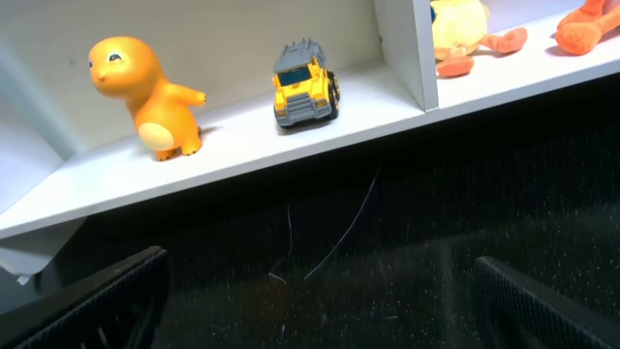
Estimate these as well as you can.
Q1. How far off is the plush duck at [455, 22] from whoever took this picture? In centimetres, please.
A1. 31.2 cm.

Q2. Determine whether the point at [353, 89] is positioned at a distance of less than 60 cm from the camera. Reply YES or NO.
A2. YES.

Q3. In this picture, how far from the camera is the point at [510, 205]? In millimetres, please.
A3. 278 mm.

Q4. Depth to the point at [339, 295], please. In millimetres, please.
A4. 259 mm.

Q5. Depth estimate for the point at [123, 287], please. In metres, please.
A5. 0.077 m.

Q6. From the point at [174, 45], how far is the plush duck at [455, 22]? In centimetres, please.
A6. 35.6 cm.

